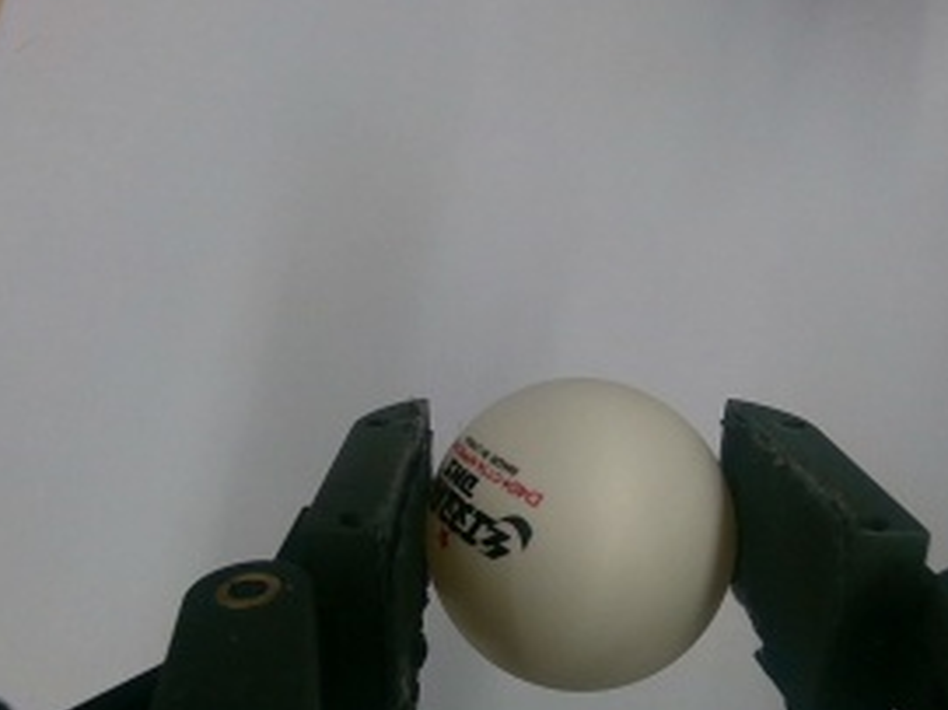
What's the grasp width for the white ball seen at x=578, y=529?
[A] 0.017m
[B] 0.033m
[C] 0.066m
B
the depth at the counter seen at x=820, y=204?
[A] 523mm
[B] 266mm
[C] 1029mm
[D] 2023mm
B
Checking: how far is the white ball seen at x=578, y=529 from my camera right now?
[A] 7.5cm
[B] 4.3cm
A
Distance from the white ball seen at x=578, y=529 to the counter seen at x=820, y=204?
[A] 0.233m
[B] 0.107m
A
